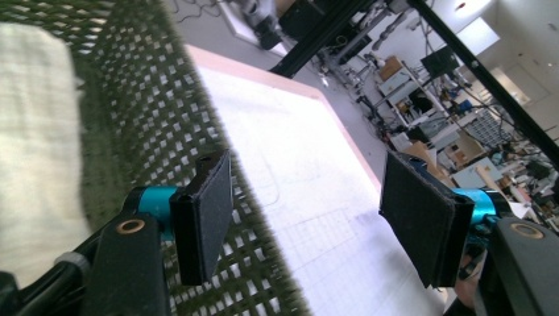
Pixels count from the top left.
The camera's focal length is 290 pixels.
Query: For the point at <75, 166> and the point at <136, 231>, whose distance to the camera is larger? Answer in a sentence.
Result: Looking at the point at <75, 166> and the point at <136, 231>, the one further back is the point at <75, 166>.
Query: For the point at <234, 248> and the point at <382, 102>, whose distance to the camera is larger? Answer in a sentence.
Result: Looking at the point at <234, 248> and the point at <382, 102>, the one further back is the point at <382, 102>.
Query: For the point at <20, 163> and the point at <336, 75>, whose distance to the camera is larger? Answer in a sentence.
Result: Looking at the point at <20, 163> and the point at <336, 75>, the one further back is the point at <336, 75>.
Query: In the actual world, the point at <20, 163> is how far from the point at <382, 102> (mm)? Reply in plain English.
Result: Straight-line distance, the point at <20, 163> to the point at <382, 102>: 4478 mm.
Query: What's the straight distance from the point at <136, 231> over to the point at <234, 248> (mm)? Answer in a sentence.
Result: The distance of the point at <136, 231> from the point at <234, 248> is about 104 mm.
